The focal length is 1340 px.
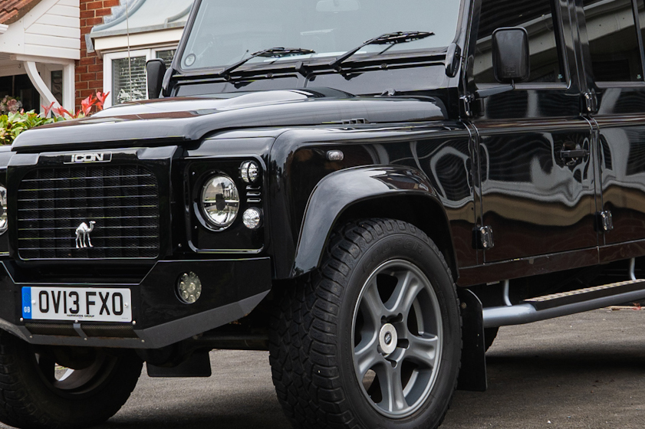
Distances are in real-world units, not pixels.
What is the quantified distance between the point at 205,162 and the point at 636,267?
9.87ft

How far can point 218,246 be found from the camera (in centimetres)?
493

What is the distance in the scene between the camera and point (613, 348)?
8556 mm

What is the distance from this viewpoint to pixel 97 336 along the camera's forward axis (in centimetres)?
518

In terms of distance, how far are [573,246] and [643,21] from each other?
1.48m

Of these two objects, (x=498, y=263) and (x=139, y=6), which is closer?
(x=498, y=263)

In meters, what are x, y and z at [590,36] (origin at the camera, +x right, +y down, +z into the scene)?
(1.33, -0.89, 6.59)

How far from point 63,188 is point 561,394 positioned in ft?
9.18

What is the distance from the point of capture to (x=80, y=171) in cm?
527

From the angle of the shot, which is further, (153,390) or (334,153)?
(153,390)

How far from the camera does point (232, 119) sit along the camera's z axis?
16.8 feet

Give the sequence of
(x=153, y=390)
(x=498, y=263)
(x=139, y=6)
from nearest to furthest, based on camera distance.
(x=498, y=263)
(x=153, y=390)
(x=139, y=6)

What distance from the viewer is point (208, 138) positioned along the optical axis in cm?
504

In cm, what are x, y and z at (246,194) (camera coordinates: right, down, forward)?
(-27, -7, 486)

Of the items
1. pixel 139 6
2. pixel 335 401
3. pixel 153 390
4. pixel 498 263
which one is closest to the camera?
pixel 335 401

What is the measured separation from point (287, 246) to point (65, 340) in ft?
3.53

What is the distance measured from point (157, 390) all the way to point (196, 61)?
1943mm

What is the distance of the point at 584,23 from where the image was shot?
21.5 ft

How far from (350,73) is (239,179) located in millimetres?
1289

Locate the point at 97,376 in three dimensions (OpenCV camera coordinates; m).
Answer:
(-1.03, 0.74, 6.21)

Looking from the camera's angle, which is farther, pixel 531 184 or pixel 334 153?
pixel 531 184

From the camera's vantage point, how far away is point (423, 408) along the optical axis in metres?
5.27

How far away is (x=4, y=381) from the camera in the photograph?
5.79 metres
